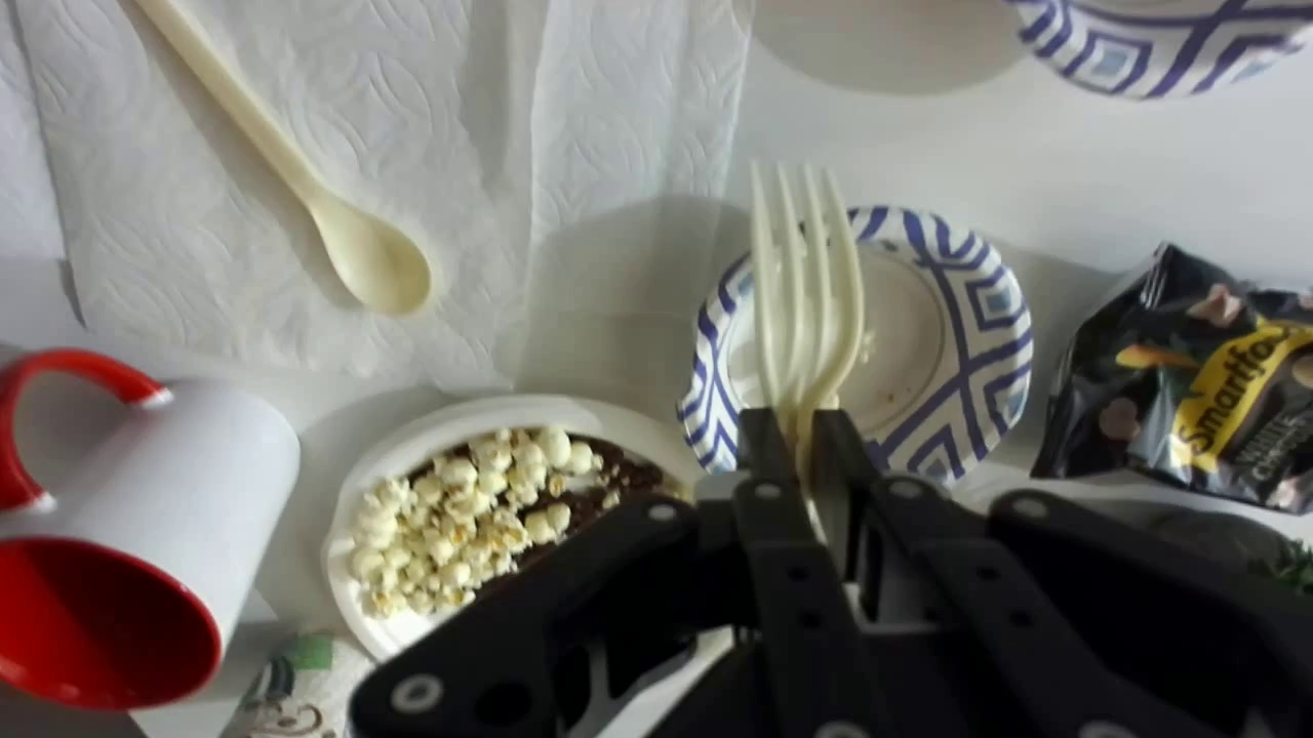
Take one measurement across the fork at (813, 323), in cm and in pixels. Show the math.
True size ≈ 2.5 cm
Opposite edges: (754, 326), (864, 321)
Size in the image = sqrt((864 - 754)^2 + (326 - 321)^2) = 110 px
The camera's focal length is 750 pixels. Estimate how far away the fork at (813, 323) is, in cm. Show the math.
Depth = focal length * true size / size in the image = 750 * 2.5 / 110 = 17.0 cm
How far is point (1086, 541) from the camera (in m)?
0.11
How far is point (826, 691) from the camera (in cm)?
7.5
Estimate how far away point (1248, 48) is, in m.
0.26
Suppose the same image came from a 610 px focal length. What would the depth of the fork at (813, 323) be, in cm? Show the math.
Depth = focal length * true size / size in the image = 610 * 2.5 / 110 = 13.9 cm
